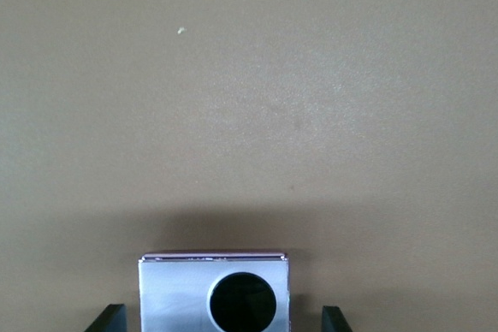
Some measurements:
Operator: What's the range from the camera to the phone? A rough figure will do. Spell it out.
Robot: sixteen centimetres
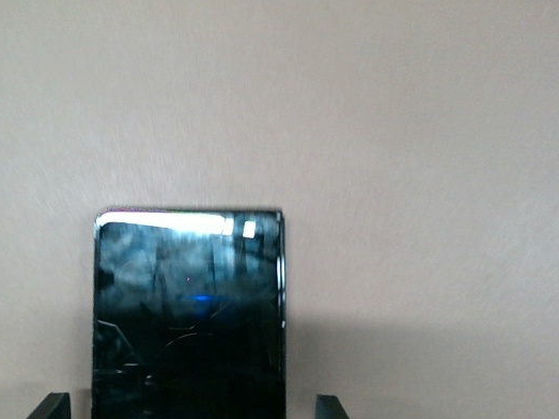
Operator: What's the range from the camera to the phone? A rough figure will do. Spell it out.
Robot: fifteen centimetres
